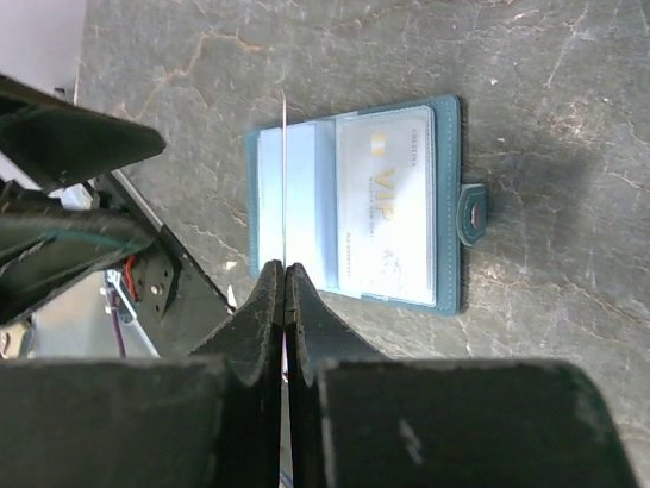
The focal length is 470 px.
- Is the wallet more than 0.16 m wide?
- no
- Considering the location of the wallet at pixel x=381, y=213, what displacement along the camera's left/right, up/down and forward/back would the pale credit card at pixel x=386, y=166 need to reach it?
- left 0.002 m, then down 0.024 m, then forward 0.004 m
